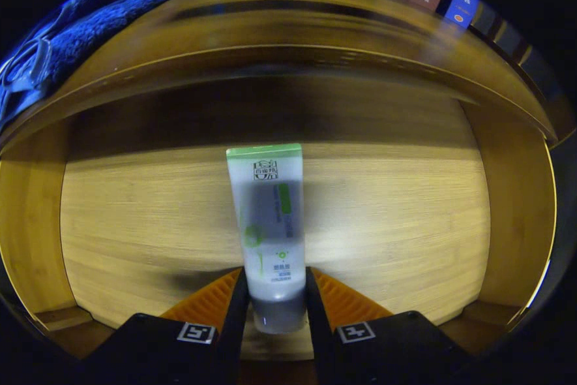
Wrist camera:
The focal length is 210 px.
- Determine the physical width of the white tube at <265, 168>. Answer in centimetres. Round it. Write numbers in words.
- three centimetres
